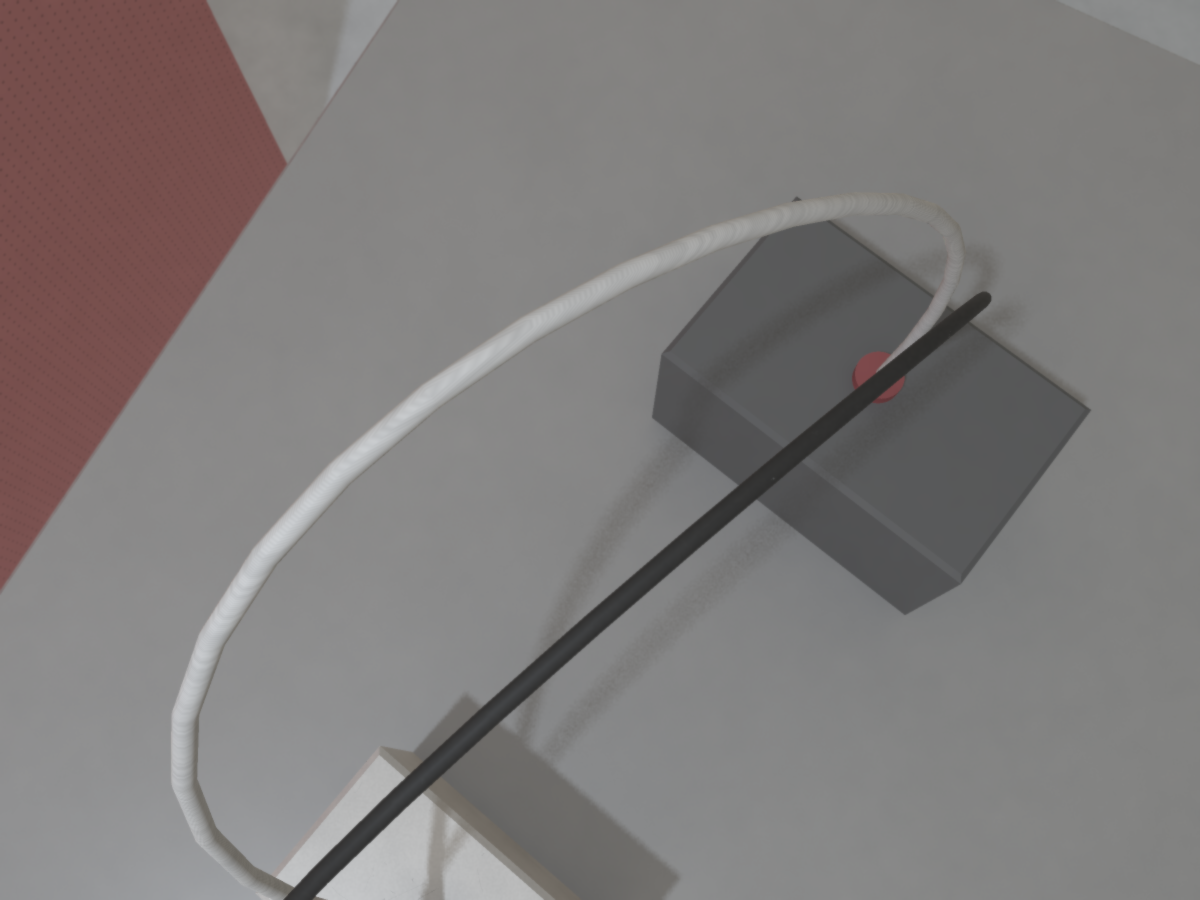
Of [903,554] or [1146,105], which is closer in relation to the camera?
[903,554]

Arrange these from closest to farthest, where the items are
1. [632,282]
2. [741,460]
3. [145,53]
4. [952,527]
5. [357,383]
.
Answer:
[632,282] → [952,527] → [741,460] → [357,383] → [145,53]

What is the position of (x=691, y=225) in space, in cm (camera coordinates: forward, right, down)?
(50.8, 3.8, -9.2)

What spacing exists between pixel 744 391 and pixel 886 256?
5.25 inches

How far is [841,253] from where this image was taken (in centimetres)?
42.1

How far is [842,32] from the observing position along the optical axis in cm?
53.2

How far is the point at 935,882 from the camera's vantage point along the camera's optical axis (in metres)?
0.441

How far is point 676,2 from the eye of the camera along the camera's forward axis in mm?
536

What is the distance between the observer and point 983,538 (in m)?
0.395

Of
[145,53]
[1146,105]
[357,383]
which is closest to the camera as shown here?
[357,383]

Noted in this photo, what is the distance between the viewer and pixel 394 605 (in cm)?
46.7

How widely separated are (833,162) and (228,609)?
391mm

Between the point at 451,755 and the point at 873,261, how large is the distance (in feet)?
0.975

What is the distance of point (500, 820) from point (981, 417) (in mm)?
220

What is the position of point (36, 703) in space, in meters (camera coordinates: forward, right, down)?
(0.457, -0.208, 0.093)

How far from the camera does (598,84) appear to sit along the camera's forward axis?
525 millimetres

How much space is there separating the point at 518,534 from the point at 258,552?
0.962 ft

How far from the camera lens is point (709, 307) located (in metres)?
0.415

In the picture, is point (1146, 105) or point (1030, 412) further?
point (1146, 105)

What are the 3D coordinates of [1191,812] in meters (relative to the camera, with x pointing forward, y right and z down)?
(0.448, 0.214, 0.131)

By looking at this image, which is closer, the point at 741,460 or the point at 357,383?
the point at 741,460

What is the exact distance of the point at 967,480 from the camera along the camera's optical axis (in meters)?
0.400

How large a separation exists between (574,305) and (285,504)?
316 millimetres
